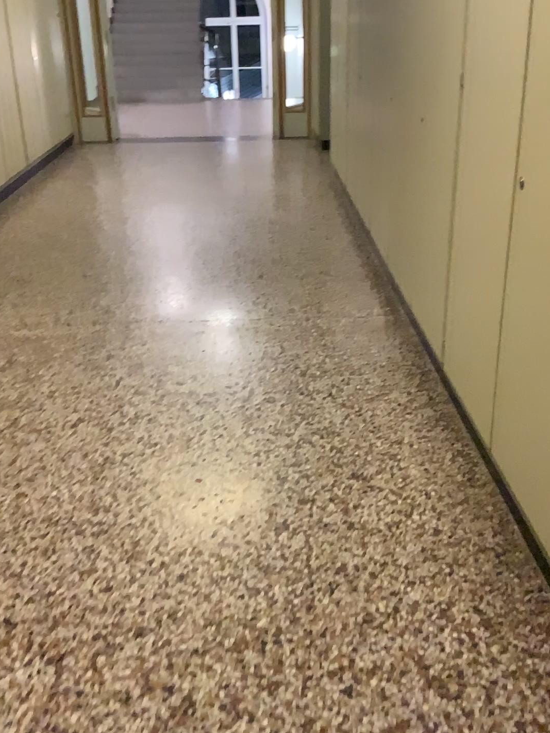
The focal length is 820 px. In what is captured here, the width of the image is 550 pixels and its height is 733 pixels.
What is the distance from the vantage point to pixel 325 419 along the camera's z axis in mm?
2999

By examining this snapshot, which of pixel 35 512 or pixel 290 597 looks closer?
pixel 290 597

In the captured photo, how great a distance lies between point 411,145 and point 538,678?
7.58 ft

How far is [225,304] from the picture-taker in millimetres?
4134

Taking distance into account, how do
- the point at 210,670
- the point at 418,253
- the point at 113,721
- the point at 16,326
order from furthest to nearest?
the point at 16,326 > the point at 418,253 > the point at 210,670 > the point at 113,721

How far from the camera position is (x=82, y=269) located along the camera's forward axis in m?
4.72

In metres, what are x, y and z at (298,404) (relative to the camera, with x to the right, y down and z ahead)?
(0.09, 0.14, 3.12)

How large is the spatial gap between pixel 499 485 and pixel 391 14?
7.92 feet

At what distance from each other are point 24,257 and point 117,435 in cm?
241

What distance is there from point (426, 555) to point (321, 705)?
1.98 ft

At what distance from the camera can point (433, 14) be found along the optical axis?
2.95 meters

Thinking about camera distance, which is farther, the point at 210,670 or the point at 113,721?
the point at 210,670

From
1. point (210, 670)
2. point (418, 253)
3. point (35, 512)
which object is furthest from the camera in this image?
point (418, 253)

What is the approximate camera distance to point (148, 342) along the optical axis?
12.2 feet

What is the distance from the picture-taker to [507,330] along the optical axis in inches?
87.5

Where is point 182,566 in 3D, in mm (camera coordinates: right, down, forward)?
(-250, 544, 2240)

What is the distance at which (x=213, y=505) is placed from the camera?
8.27 ft

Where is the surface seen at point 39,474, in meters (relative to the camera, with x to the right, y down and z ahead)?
(-0.77, 0.35, 2.70)

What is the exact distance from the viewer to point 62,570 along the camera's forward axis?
2.23 m

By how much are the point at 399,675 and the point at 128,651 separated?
2.07ft

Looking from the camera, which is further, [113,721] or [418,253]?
[418,253]

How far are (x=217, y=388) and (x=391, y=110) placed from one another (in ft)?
5.44

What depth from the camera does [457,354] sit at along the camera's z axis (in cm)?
286
